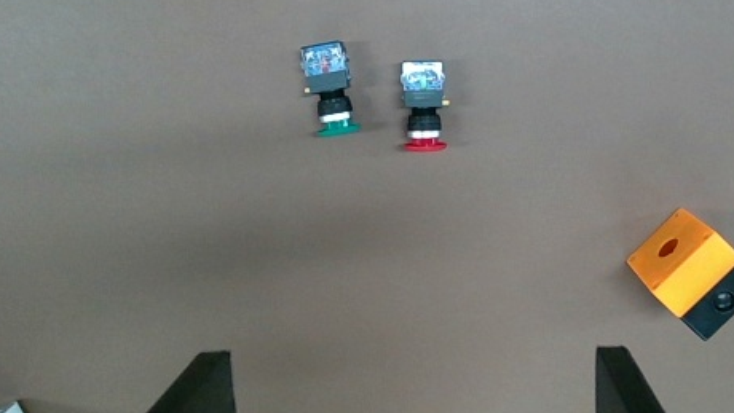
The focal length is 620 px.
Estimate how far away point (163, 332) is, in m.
0.574
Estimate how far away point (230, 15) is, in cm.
52.9
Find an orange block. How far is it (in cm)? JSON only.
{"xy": [680, 263], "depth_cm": 50.5}
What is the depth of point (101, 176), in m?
0.549
